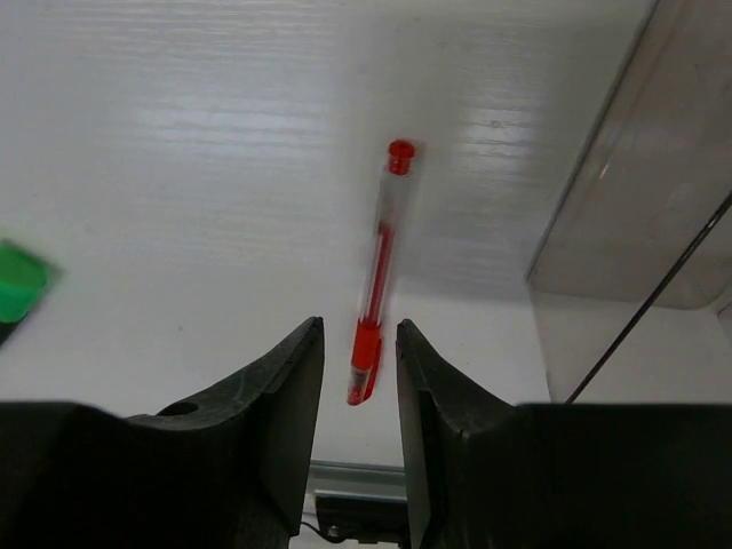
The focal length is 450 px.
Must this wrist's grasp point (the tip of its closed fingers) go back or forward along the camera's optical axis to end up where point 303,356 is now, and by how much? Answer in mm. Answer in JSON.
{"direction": "back", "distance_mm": 42}

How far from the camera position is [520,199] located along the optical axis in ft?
0.496

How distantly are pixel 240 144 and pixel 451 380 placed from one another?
0.101 metres

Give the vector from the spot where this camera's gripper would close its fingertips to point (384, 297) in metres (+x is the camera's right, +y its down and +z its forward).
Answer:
(0.010, -0.008, 0.040)

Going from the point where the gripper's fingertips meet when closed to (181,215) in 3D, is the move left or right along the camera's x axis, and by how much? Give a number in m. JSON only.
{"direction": "left", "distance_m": 0.067}

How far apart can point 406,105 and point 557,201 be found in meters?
0.061

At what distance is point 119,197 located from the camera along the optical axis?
0.162 metres

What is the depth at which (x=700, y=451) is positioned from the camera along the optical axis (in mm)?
31

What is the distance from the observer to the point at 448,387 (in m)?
0.087

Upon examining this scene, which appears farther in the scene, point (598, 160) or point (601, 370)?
point (601, 370)

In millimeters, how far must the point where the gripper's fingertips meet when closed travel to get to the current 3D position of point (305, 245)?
42

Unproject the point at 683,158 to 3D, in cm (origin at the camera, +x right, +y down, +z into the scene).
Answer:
(9.4, -3.5, 13.6)

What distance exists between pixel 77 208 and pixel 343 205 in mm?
102

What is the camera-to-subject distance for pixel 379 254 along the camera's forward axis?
0.172 m

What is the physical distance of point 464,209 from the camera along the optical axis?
0.510ft

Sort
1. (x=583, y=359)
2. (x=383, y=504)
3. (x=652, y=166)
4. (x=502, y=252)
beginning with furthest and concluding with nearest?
(x=383, y=504)
(x=583, y=359)
(x=502, y=252)
(x=652, y=166)

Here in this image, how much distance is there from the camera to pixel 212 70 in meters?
0.128

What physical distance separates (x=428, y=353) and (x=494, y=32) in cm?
8.5

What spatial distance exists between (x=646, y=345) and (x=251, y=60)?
196mm

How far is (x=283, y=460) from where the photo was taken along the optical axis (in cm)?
8.4

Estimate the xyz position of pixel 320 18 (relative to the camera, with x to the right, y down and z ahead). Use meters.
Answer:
(-0.014, -0.066, 0.117)

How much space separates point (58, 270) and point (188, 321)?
5.8 centimetres

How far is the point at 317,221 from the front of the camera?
0.164 m

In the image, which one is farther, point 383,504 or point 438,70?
point 383,504

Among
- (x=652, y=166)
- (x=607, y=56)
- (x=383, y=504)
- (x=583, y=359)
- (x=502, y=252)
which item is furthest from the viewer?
(x=383, y=504)

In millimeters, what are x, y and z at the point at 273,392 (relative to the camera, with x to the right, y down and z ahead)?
(-19, 23, 84)

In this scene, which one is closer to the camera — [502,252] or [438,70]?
[438,70]
